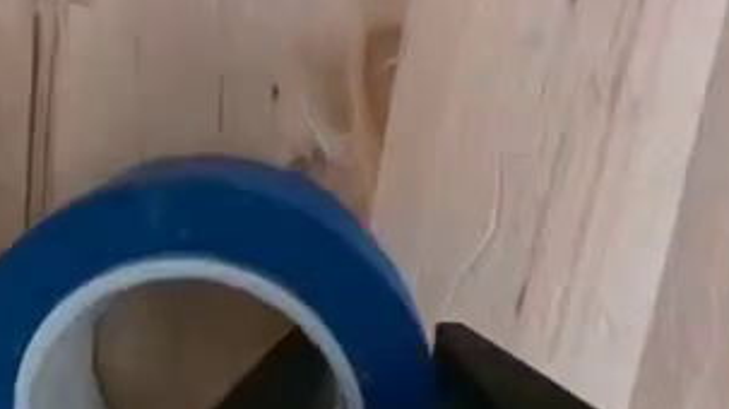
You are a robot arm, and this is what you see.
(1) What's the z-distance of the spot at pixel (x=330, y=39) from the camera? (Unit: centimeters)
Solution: 11.1 cm.
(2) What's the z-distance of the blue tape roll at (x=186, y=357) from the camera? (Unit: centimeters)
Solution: 11.6 cm.
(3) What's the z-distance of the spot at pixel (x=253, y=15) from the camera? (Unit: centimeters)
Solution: 11.0 cm.
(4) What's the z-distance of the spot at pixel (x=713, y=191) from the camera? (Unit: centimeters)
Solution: 11.6 cm.
